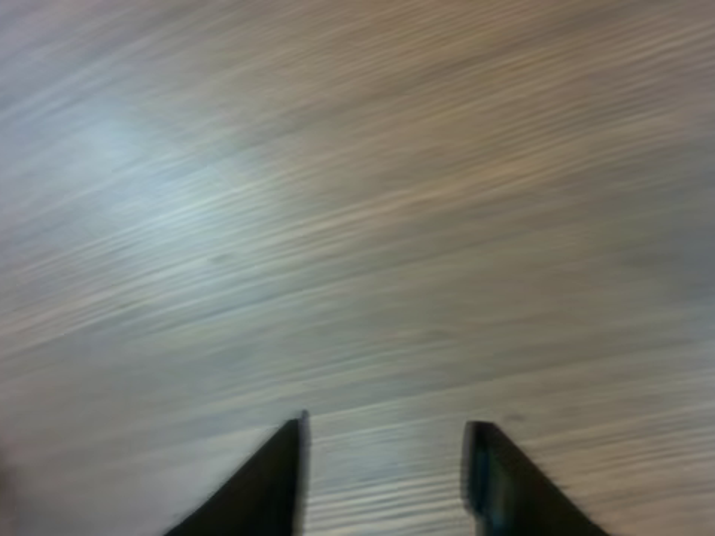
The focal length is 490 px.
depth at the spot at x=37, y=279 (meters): 0.267
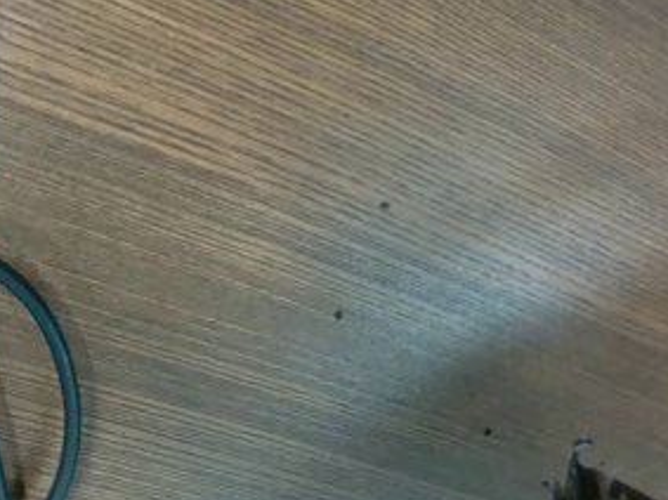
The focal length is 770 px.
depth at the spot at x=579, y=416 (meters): 0.334
